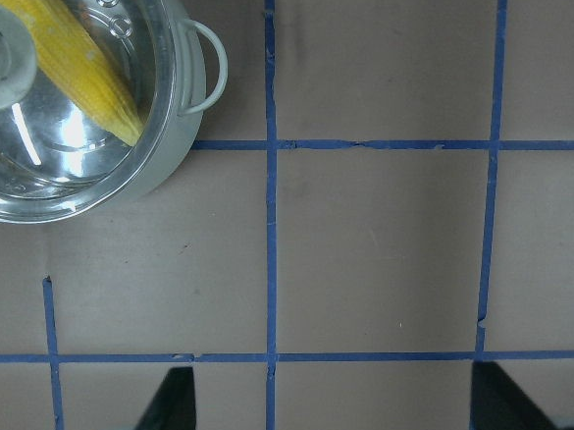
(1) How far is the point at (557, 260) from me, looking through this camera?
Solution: 50.1 centimetres.
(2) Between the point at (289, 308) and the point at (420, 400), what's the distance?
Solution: 18.8 centimetres.
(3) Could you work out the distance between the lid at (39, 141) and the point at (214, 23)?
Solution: 20.5 centimetres.
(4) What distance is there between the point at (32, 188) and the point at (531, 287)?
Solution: 51.5 centimetres.
